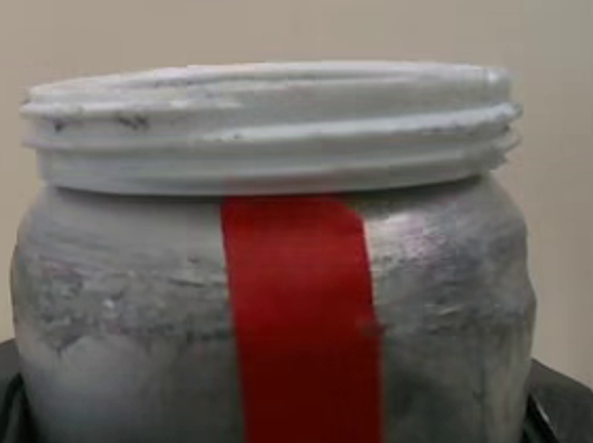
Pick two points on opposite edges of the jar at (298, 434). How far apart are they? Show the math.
Actual size ≈ 4.1 cm
Edges: (38, 434), (518, 434)
Size in the image = 518 − 38 = 480 px
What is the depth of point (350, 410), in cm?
6.1
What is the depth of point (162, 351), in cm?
6.2
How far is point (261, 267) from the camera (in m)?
0.060
